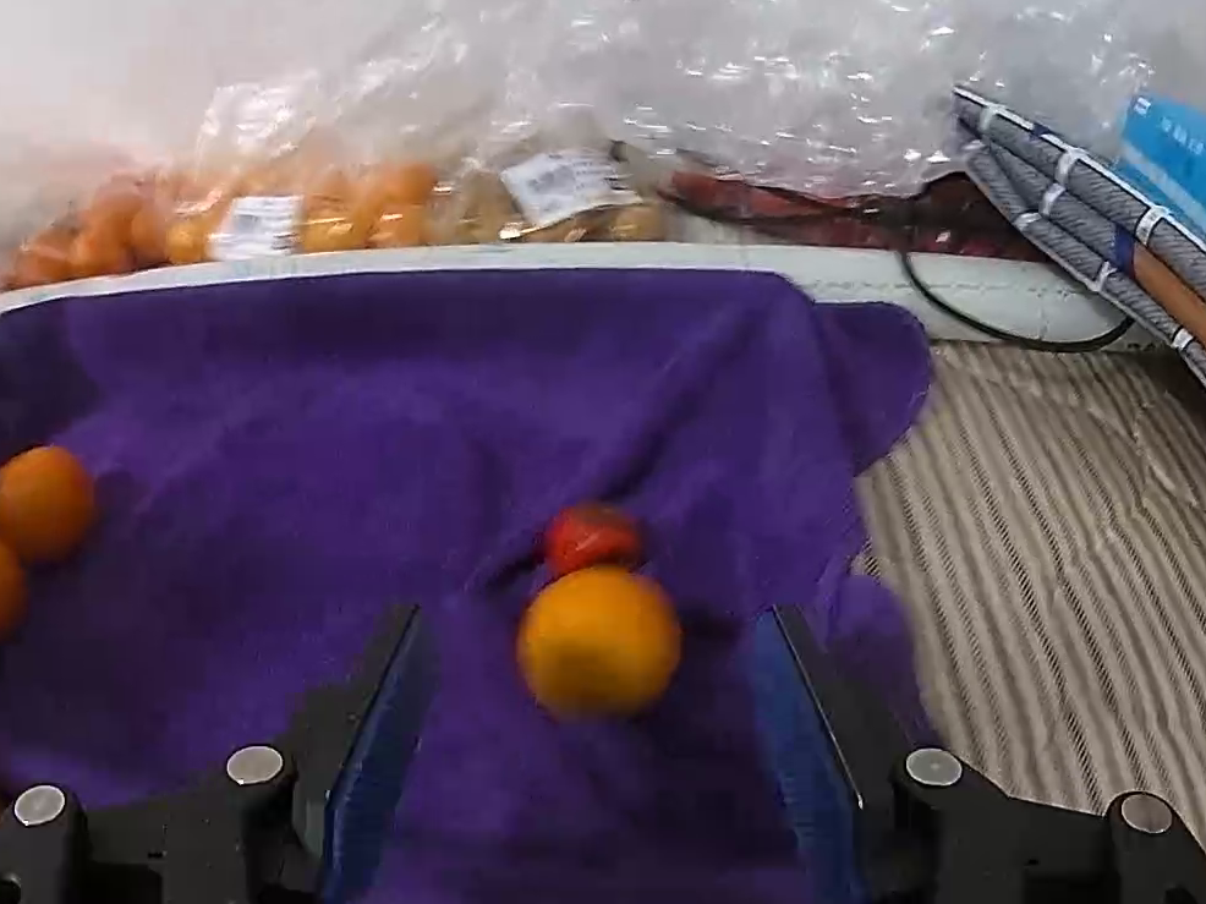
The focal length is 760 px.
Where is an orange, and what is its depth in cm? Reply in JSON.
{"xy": [602, 631], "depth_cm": 15.6}
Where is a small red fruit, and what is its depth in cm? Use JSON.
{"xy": [588, 537], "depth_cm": 19.0}
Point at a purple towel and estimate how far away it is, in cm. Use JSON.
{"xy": [303, 454], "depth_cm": 24.7}
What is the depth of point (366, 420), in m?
0.257
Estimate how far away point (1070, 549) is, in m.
0.202
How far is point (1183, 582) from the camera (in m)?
0.184
